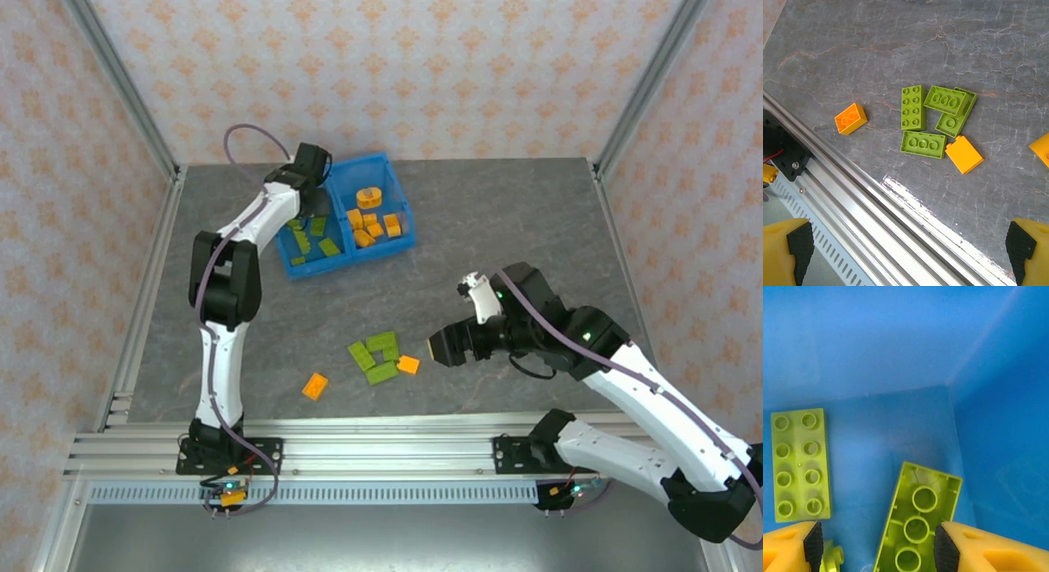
Give the horizontal offset in the image from the fingertips to the flat green plate located at 799,465. -> 0.045 m left
Is the gripper going to be short of the flat green plate located at 799,465 even after moving 0.03 m in the direction it points? -> Yes
